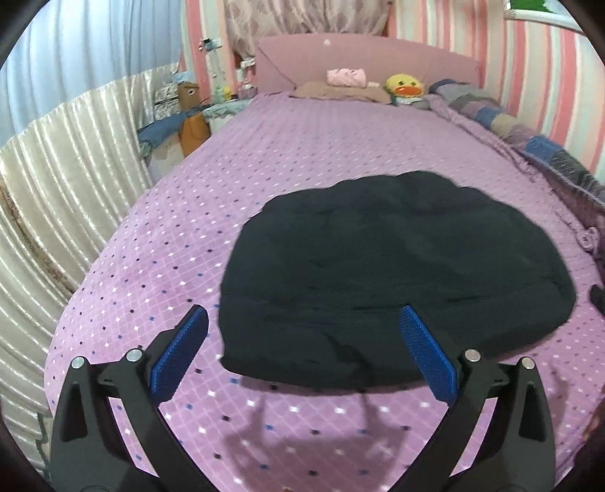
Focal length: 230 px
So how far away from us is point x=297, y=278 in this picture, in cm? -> 23.8
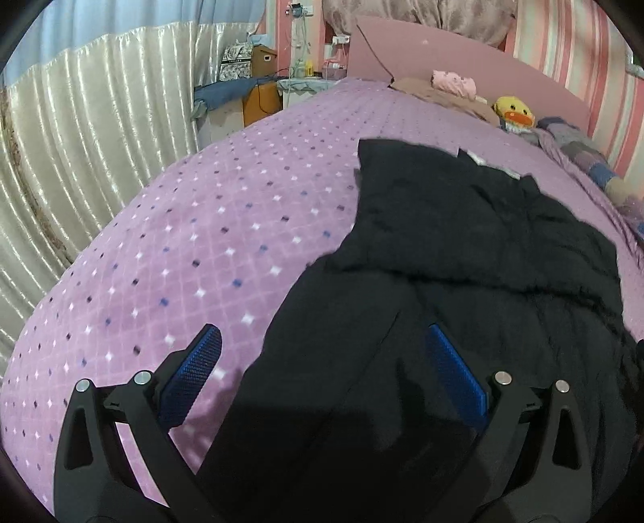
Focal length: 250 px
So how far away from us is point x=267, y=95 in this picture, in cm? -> 141.9
